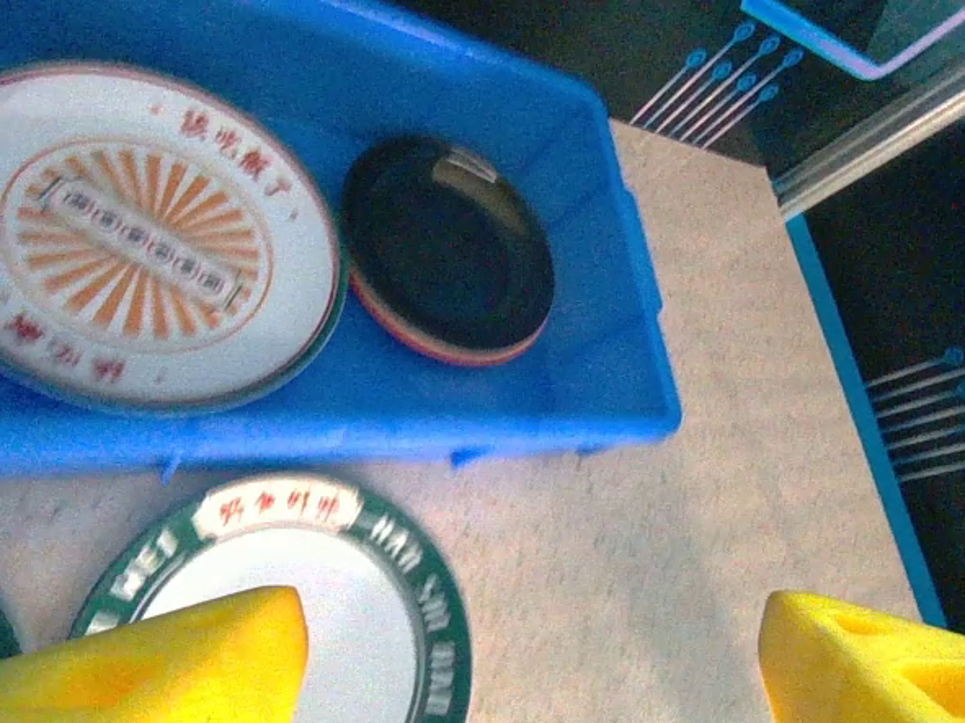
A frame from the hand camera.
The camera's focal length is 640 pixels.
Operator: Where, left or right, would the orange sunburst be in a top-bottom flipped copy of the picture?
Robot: left
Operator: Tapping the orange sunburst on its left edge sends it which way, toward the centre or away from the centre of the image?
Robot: toward the centre
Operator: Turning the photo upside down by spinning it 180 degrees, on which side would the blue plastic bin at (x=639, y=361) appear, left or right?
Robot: left
